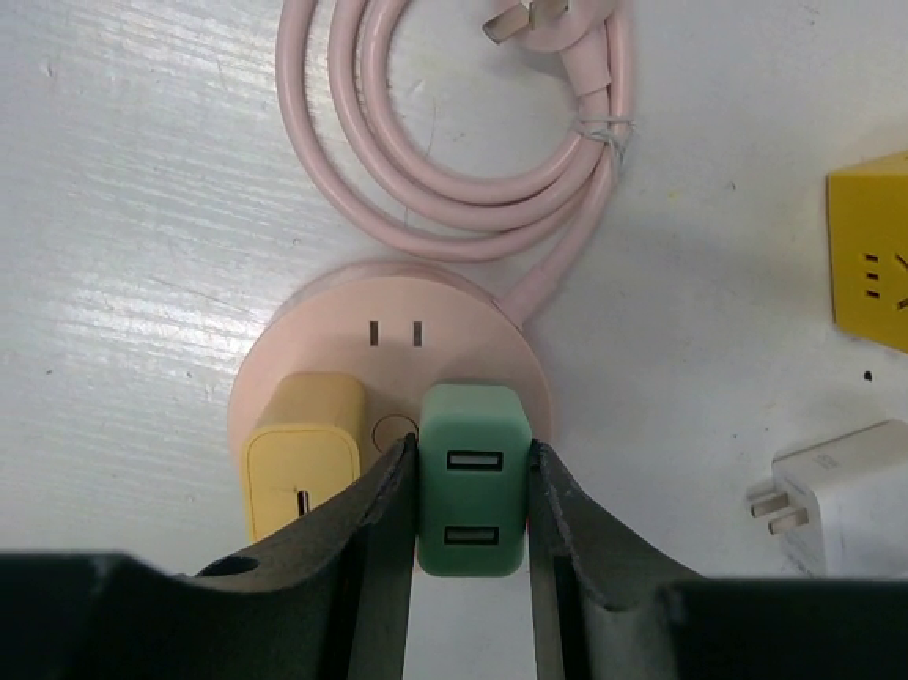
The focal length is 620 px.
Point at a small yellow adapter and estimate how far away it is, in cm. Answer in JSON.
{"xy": [302, 449], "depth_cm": 14.3}
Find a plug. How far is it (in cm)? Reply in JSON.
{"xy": [858, 504], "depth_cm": 22.6}
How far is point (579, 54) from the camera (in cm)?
18.1
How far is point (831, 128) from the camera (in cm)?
21.1
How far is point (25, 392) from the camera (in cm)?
19.7
